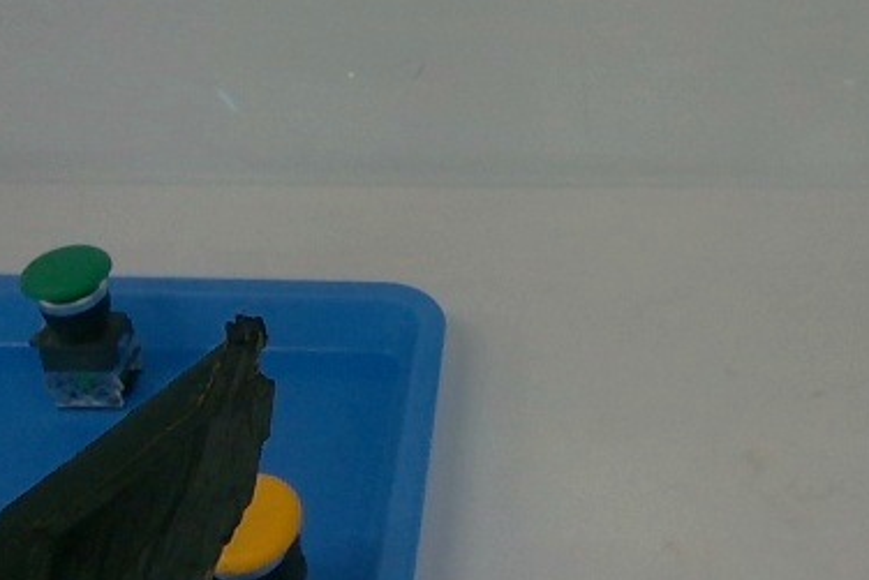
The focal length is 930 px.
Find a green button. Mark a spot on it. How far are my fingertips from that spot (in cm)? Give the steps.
Where the fingertips would meet: at (646, 376), depth: about 10.1 cm
Green button: at (70, 283), depth: about 41.2 cm
Forward = object depth - fingertip depth = 41.2 - 10.1 = 31.1 cm
Right of the fingertips: about -22.9 cm
Down from the fingertips: about 2.9 cm
Straight-line distance = sqrt(forward^2 + right^2 + down^2) = sqrt(31.1^2 + (-22.9)^2 + 2.9^2) = 38.7 cm
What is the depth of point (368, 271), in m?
0.553
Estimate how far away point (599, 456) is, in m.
0.443
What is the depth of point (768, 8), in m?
0.652
